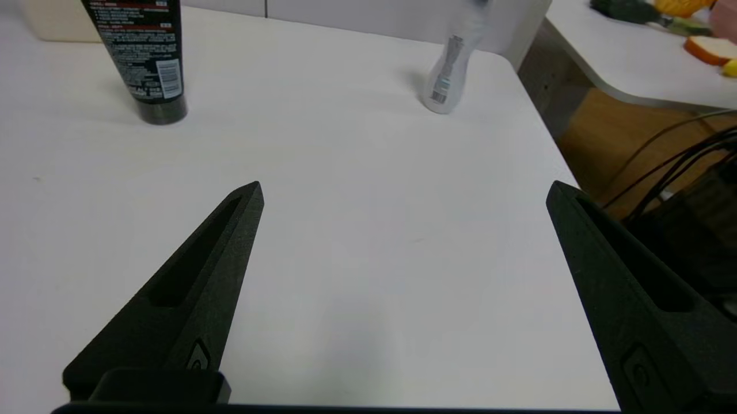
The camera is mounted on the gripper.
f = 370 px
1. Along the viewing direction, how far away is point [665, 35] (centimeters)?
88.6
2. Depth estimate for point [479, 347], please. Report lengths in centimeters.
28.9
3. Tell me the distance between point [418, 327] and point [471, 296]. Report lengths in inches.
2.2
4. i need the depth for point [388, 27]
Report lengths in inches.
23.8
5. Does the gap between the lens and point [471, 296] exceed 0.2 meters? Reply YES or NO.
YES.
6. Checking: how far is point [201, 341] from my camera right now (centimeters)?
7.5
